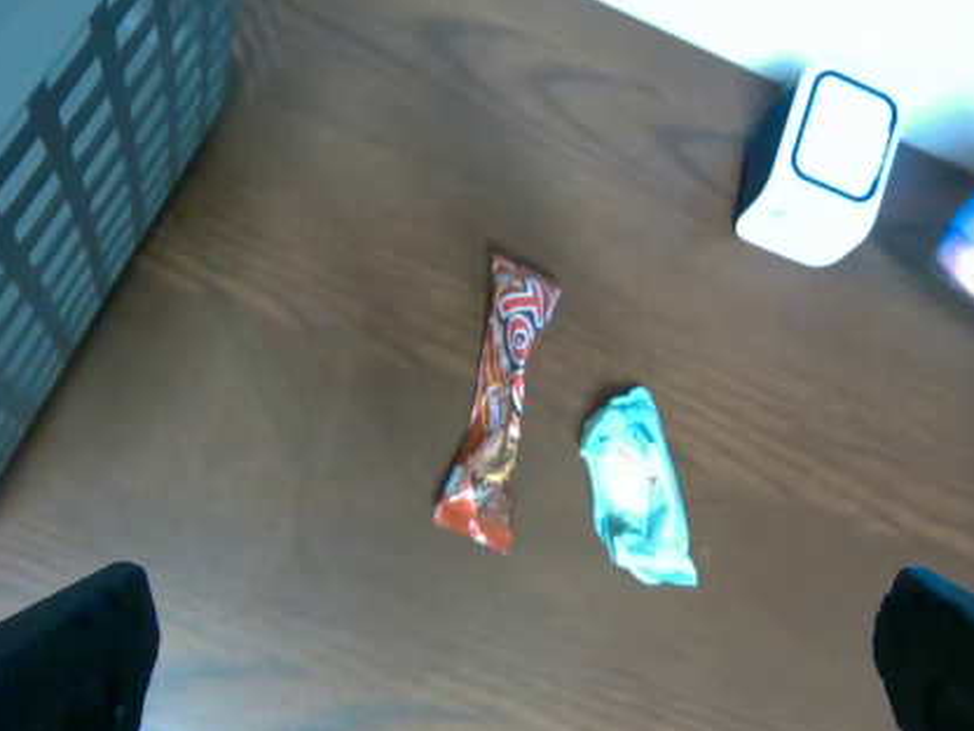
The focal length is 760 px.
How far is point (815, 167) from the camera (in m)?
0.542
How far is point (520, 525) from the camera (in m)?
0.472
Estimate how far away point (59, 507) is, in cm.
40.6
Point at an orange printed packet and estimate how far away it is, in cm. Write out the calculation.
Position in the image: (471, 511)
Edge pixels: (471, 536), (522, 267)
Span in the image = √((522 − 471)² + (536 − 267)²) = 274 px
Actual span ≈ 17.2 cm
Depth = focal length × actual span / span in the image = 760 × 17.2 / 274 = 47.7 cm
